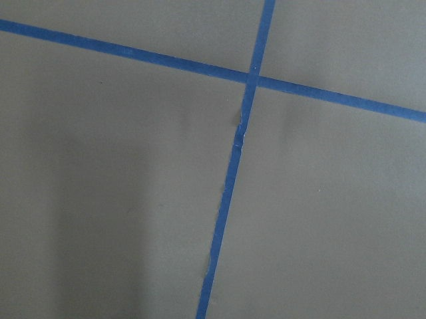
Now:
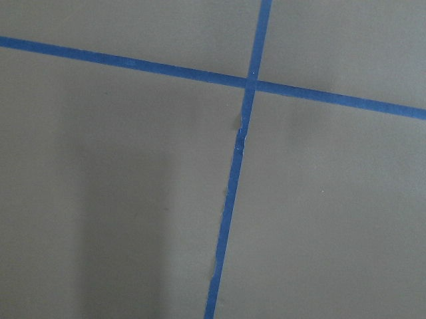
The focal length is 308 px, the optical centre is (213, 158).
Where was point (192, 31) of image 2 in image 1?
[194, 21]
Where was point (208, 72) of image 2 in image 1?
[208, 65]
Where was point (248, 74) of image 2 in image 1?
[250, 69]
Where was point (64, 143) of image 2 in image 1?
[54, 133]
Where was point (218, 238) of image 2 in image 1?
[213, 236]
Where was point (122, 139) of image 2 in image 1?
[116, 131]
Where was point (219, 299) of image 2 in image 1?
[212, 297]
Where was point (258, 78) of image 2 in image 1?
[260, 74]
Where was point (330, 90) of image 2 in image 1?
[331, 88]
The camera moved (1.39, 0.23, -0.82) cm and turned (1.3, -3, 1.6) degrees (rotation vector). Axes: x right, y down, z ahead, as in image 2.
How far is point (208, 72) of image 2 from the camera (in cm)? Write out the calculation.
Same point in image 1: (208, 65)
Lens distortion: small
Without the rotation = (208, 65) rotated by (-1.3, 3, -1.6) degrees = (222, 72)
Parallax in x = 222 − 208 = 14 px
Pixels from centre = 222 − 213 = 9 px
Depth = (focal length × move right − pixels from centre × move ahead) ÷ parallax = (308 × 1.39 − 9 × (-0.82)) ÷ 14 = (428.12 − (-7.38)) ÷ 14 = 435.5 ÷ 14 = 31.1 cm
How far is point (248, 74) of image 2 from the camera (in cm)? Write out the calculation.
Same point in image 1: (250, 69)
Lens distortion: small
Without the rotation = (250, 69) rotated by (-1.3, 3, -1.6) degrees = (264, 75)
Parallax in x = 264 − 248 = 16 px
Pixels from centre = 264 − 213 = 51 px
Depth = (focal length × move right − pixels from centre × move ahead) ÷ parallax = (308 × 1.39 − 51 × (-0.82)) ÷ 16 = (428.12 − (-41.82)) ÷ 16 = 469.94 ÷ 16 = 29.4 cm
